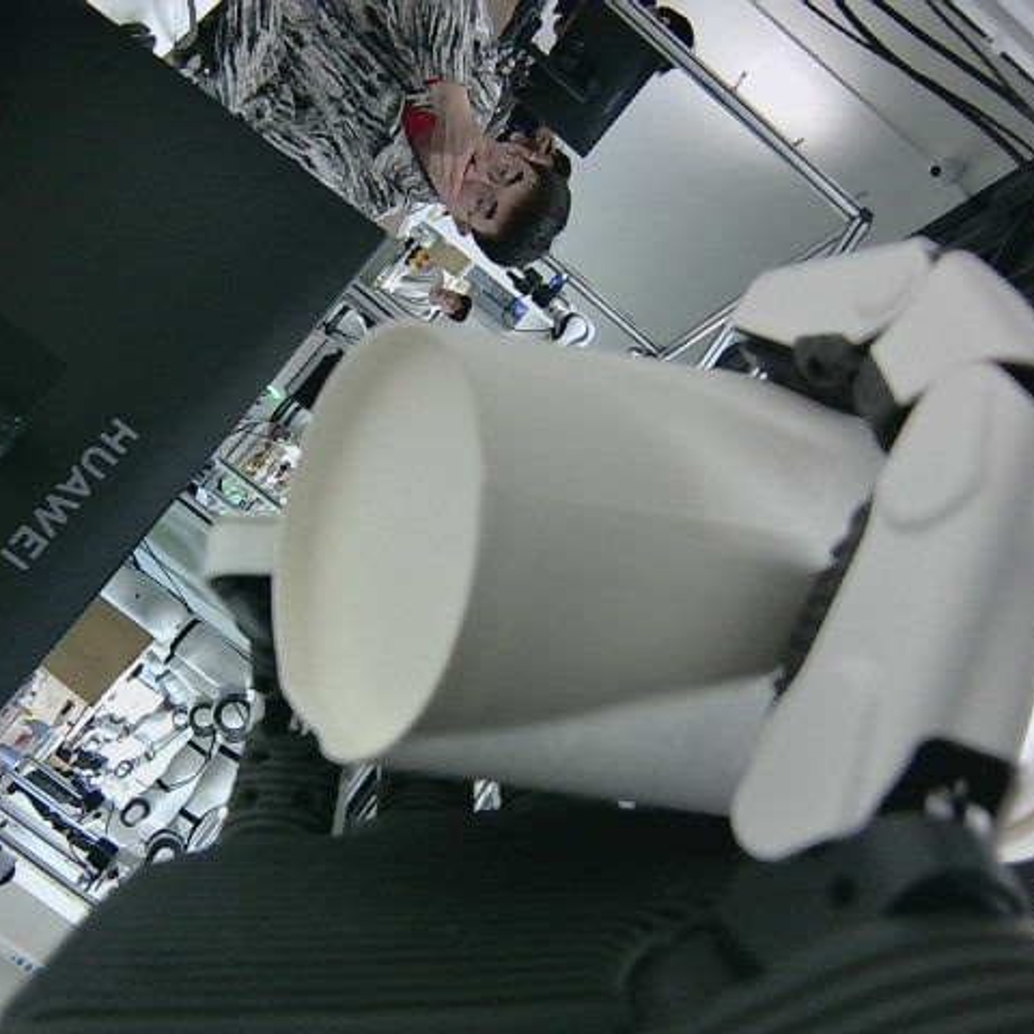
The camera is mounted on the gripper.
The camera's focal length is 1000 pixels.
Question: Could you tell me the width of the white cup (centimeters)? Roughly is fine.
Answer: about 7 cm

